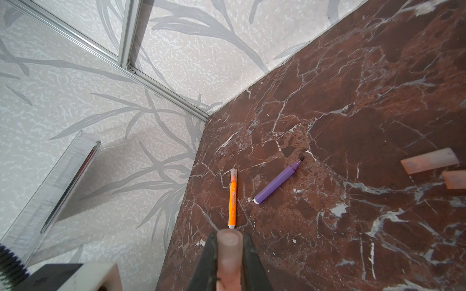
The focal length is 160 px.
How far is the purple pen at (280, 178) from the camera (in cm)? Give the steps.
True size ≈ 12.1 cm
Edge pixels: (254, 202), (303, 158)
Size in the image = √((303 - 254)² + (202 - 158)²) = 66 px
Distance = focal length × true size / size in the image = 160 × 12.1 / 66 = 29.3 cm
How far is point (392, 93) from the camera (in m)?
0.223
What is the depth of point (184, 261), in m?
0.459
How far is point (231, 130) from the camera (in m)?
0.548
